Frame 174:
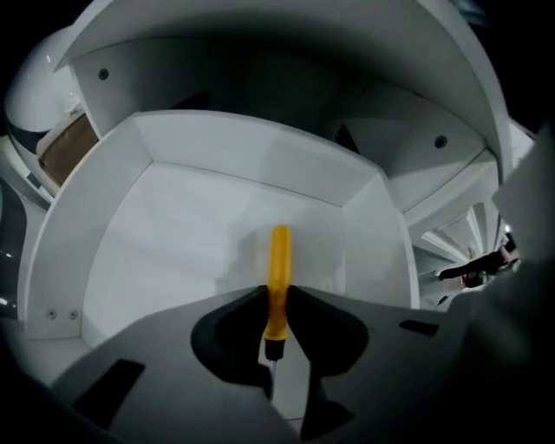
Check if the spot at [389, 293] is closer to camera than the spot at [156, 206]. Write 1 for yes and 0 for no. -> 1
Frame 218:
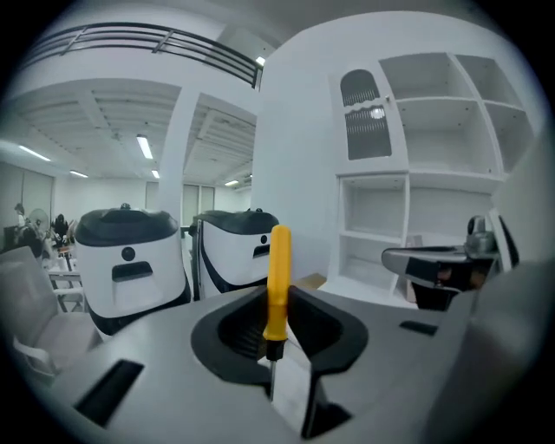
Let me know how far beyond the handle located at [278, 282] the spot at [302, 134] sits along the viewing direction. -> 90 centimeters
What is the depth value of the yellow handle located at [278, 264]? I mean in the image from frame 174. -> 11 centimeters
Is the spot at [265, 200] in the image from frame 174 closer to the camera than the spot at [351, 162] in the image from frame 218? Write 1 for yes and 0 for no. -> 1
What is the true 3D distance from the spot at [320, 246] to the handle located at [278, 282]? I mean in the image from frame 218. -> 88 centimeters
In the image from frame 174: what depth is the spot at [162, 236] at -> 11 centimeters
